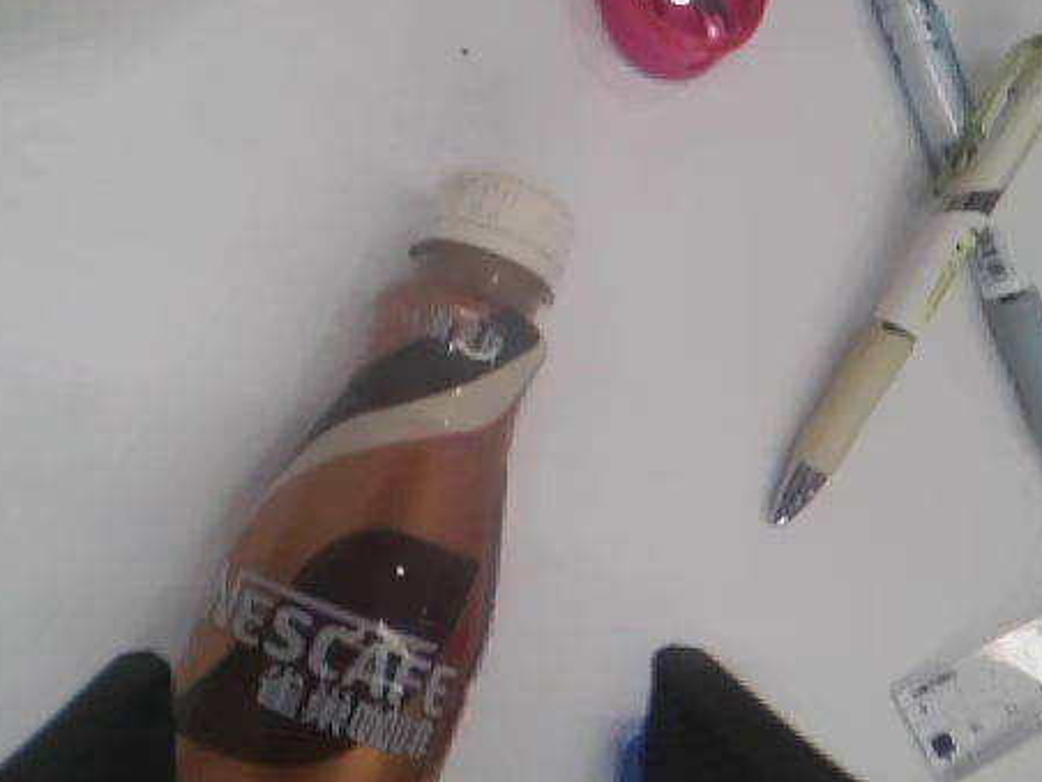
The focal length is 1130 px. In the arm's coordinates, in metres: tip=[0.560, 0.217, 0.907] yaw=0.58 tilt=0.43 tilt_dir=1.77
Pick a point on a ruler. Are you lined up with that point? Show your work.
Ruler: pixel (992, 700)
Spot straight below the gripper: (324, 618)
Gap right in the picture ≈ 0.177 m
Gap up in the picture ≈ -0.029 m
Picture right, in the arm's axes = (cos(yaw), sin(yaw)) = (cos(0.58), sin(0.58)) = (0.836, 0.548)
Picture up, in the arm's axes = (-sin(yaw), cos(yaw)) = (-0.548, 0.836)
Move = gap right × picture right + gap up × picture up = 0.177 × (0.836, 0.548) + (-0.029) × (-0.548, 0.836) = (0.164, 0.073) m
Target = tip + move = (0.560, 0.217) + (0.164, 0.073) = (0.724, 0.290) m
Distance to move = √(0.164² + 0.073²) = 0.180 m
Lined up (within 0.02 m)? 0.180 ≥ 0.02, so no
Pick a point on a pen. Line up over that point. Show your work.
Pen: pixel (1001, 130)
Spot straight below the gripper: (324, 618)
Gap right in the picture ≈ 0.164 m
Gap up in the picture ≈ 0.109 m
Picture right, in the arm's axes = (cos(yaw), sin(yaw)) = (cos(0.58), sin(0.58)) = (0.836, 0.548)
Picture up, in the arm's axes = (-sin(yaw), cos(yaw)) = (-0.548, 0.836)
Move = gap right × picture right + gap up × picture up = 0.164 × (0.836, 0.548) + 0.109 × (-0.548, 0.836) = (0.077, 0.181) m
Target = tip + move = (0.560, 0.217) + (0.077, 0.181) = (0.637, 0.398) m
Distance to move = √(0.077² + 0.181²) = 0.197 m
Lined up before moving (within 0.02 m)? 0.197 ≥ 0.02, so no
